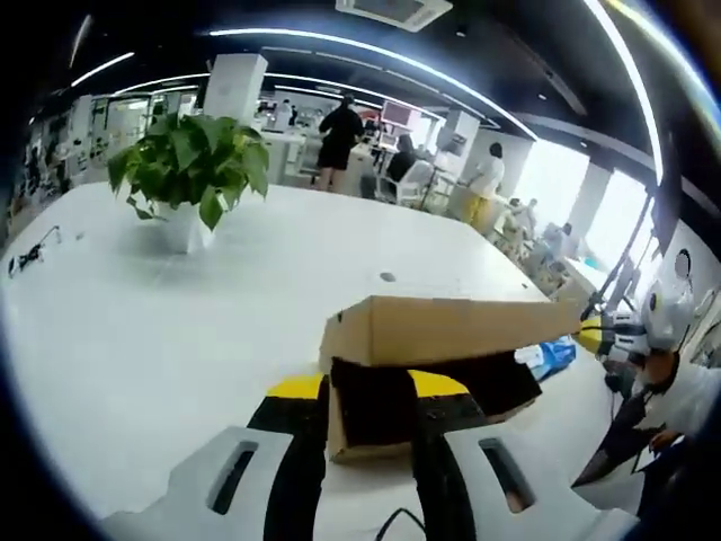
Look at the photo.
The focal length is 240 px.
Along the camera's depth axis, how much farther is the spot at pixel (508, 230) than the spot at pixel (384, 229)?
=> 2.7 meters
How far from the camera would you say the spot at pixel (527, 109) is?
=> 3.1 meters
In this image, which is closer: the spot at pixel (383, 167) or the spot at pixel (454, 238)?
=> the spot at pixel (454, 238)
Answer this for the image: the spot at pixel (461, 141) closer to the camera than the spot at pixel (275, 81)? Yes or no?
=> yes
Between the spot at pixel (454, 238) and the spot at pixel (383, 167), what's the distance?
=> 2.3 meters
